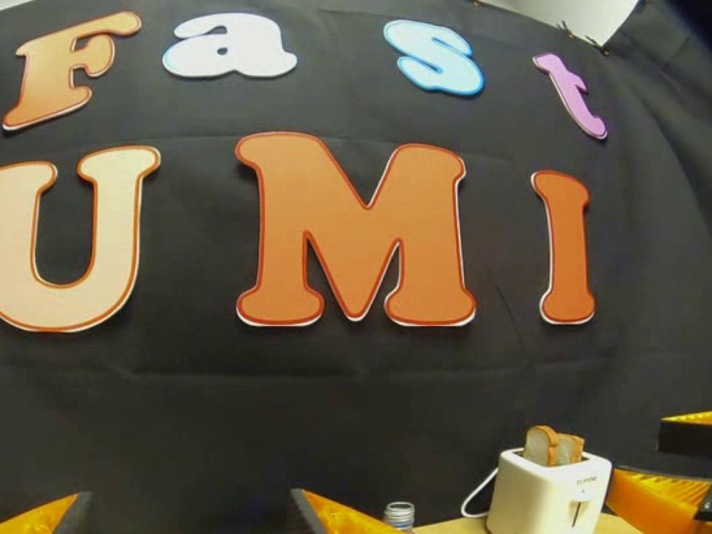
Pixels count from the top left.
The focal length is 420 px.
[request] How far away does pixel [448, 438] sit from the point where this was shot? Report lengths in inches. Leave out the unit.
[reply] 23.7
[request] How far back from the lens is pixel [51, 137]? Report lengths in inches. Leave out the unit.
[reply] 21.2
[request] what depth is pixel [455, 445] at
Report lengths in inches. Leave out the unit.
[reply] 23.7
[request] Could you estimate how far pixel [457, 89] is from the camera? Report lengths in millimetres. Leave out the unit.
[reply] 791
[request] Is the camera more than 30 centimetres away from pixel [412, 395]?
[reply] yes
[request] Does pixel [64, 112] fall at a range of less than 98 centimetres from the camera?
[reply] yes
